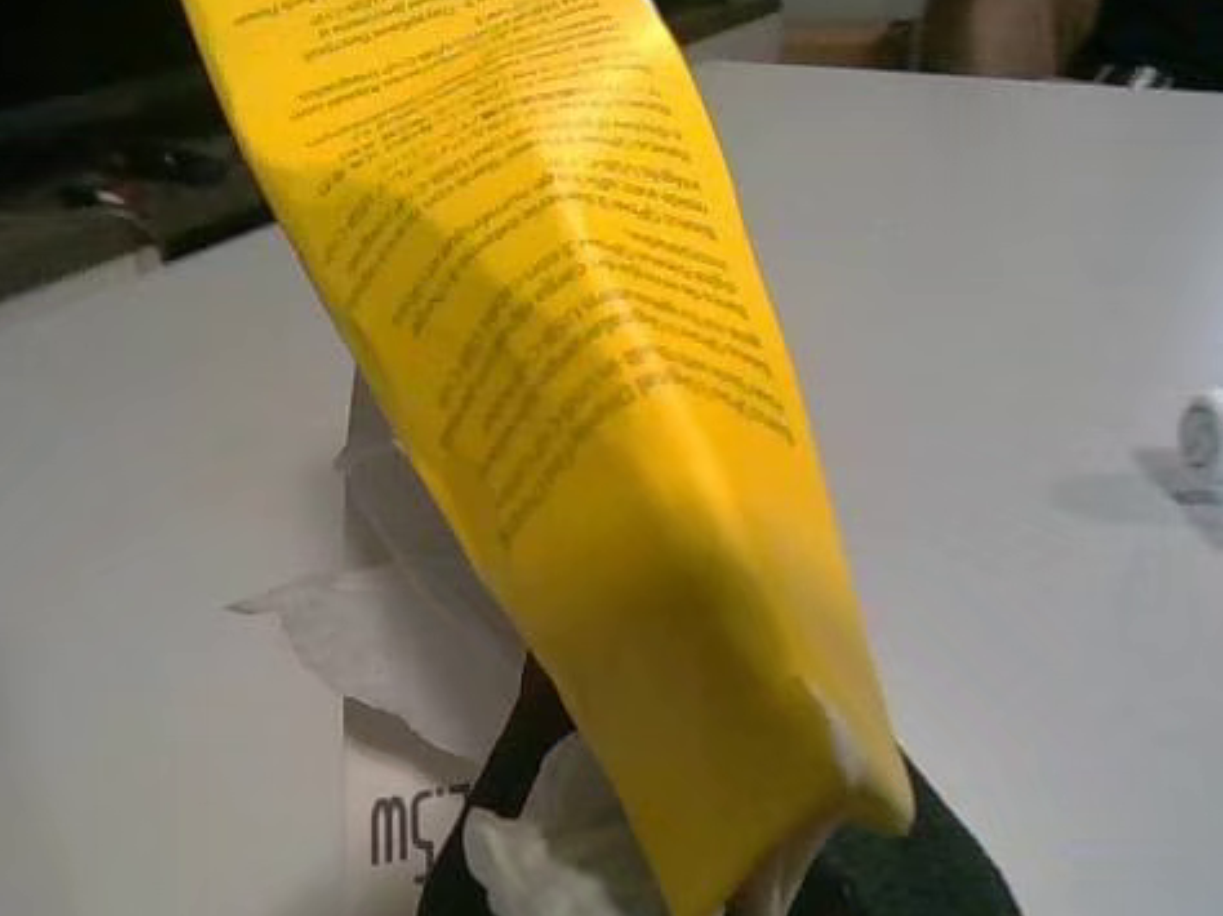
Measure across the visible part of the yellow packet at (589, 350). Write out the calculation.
Physical size ≈ 3.1 cm
Opposite edges: (401, 440), (758, 271)
Size in pixels = sqrt((758 - 401)^2 + (440 - 271)^2) = 395 px
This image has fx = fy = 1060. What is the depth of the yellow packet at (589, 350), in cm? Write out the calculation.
Depth = focal length * physical size / size in pixels = 1060 * 3.1 / 395 = 8.3 cm
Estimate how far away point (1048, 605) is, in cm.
28.7
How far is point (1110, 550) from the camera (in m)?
0.305
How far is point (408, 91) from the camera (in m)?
0.091
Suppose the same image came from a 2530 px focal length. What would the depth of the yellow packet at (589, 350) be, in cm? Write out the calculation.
Depth = focal length * physical size / size in pixels = 2530 * 3.1 / 395 = 19.9 cm
